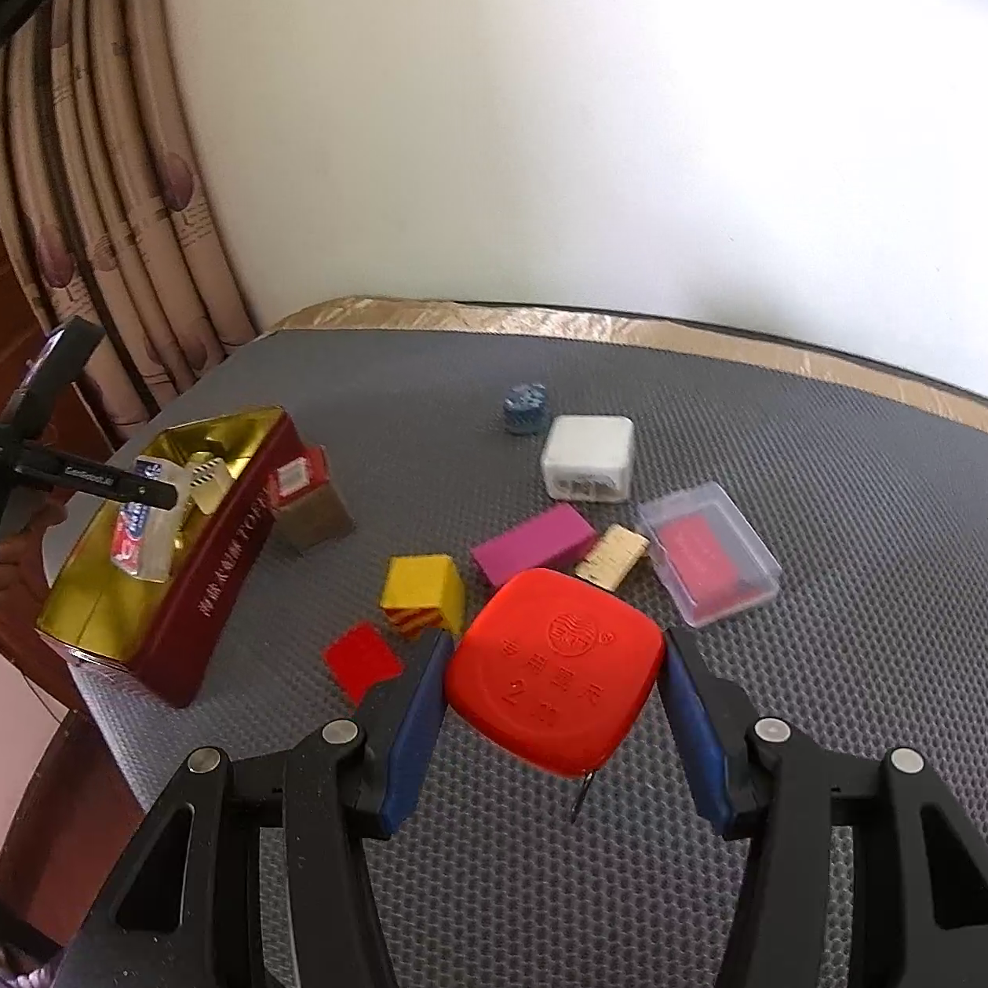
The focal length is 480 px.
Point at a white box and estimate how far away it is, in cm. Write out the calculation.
Location: (588, 457)
Opposite edges: (541, 457), (633, 460)
Size in the image = sqrt((633 - 541)^2 + (460 - 457)^2) = 92 px
True size: about 5.3 cm
Depth = focal length * true size / size in the image = 480 * 5.3 / 92 = 27.7 cm
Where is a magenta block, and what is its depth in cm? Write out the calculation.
Location: (534, 543)
Opposite edges: (485, 577), (589, 523)
Size in the image = sqrt((589 - 485)^2 + (577 - 523)^2) = 117 px
True size: about 6.1 cm
Depth = focal length * true size / size in the image = 480 * 6.1 / 117 = 25.0 cm
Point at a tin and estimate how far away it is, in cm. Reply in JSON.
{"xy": [197, 608], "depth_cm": 22.4}
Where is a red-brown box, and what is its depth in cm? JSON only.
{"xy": [307, 499], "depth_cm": 26.3}
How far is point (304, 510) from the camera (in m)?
0.265
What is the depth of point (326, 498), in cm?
26.9
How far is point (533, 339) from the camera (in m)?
0.454
